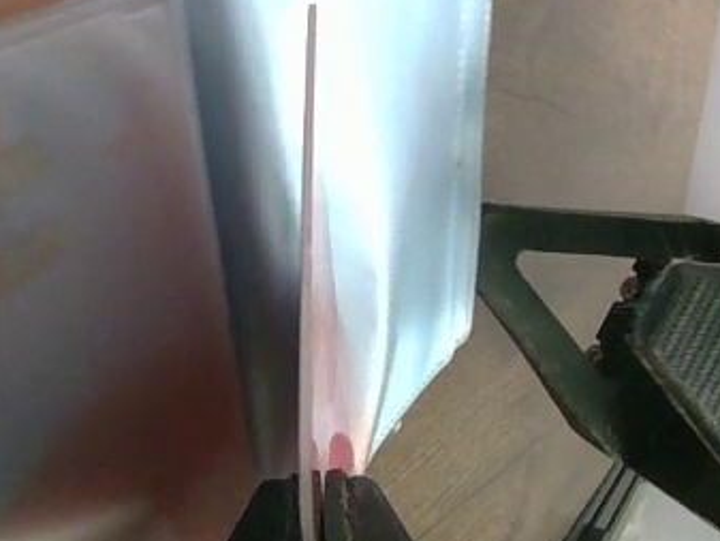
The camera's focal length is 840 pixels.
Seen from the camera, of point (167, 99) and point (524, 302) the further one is point (524, 302).
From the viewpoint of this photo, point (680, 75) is 440 mm away.
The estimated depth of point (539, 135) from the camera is 236 mm.
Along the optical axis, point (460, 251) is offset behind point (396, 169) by 30 mm.
